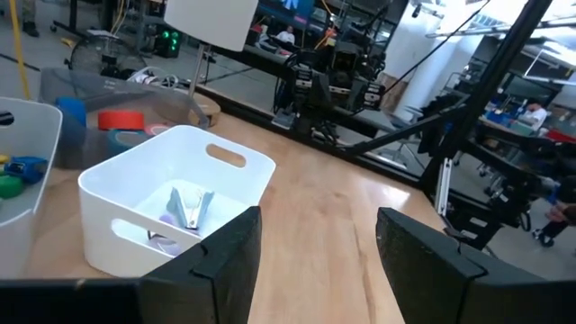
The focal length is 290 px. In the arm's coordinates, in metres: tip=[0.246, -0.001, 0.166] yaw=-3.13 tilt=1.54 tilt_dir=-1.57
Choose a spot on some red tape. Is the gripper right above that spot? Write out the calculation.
Red tape: at (120, 120)
Spot straight below the gripper: below the picture
Error right in the picture ≈ -0.227 m
Error up in the picture ≈ 0.314 m
Picture right, in the arm's axes = (cos(yaw), sin(yaw)) = (cos(-3.13), sin(-3.13)) = (-1.000, -0.012)
Picture up, in the arm's axes = (-sin(yaw), cos(yaw)) = (0.012, -1.000)
Move = error right × picture right + error up × picture up = -0.227 × (-1.000, -0.012) + 0.314 × (0.012, -1.000) = (0.231, -0.311) m
Target = tip + move = (0.246, -0.001) + (0.231, -0.311) = (0.477, -0.312) m
Length of the move = √(0.231² + (-0.311)²) = 0.387 m
Lined up (within 0.02 m)? 0.387 ≥ 0.02, so no
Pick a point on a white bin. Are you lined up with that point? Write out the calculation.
White bin: at (121, 229)
Spot straight below the gripper: below the picture
Error right in the picture ≈ -0.115 m
Error up in the picture ≈ 0.109 m
Picture right, in the arm's axes = (cos(yaw), sin(yaw)) = (cos(-3.13), sin(-3.13)) = (-1.000, -0.012)
Picture up, in the arm's axes = (-sin(yaw), cos(yaw)) = (0.012, -1.000)
Move = error right × picture right + error up × picture up = -0.115 × (-1.000, -0.012) + 0.109 × (0.012, -1.000) = (0.116, -0.108) m
Target = tip + move = (0.246, -0.001) + (0.116, -0.108) = (0.362, -0.109) m
Length of the move = √(0.116² + (-0.108)²) = 0.158 m
Lined up (within 0.02 m)? 0.158 ≥ 0.02, so no
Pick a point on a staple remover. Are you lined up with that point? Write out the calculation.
Staple remover: at (190, 208)
Spot straight below the gripper: below the picture
Error right in the picture ≈ -0.080 m
Error up in the picture ≈ 0.195 m
Picture right, in the arm's axes = (cos(yaw), sin(yaw)) = (cos(-3.13), sin(-3.13)) = (-1.000, -0.012)
Picture up, in the arm's axes = (-sin(yaw), cos(yaw)) = (0.012, -1.000)
Move = error right × picture right + error up × picture up = -0.080 × (-1.000, -0.012) + 0.195 × (0.012, -1.000) = (0.082, -0.194) m
Target = tip + move = (0.246, -0.001) + (0.082, -0.194) = (0.328, -0.195) m
Length of the move = √(0.082² + (-0.194)²) = 0.211 m
Lined up (within 0.02 m)? 0.211 ≥ 0.02, so no
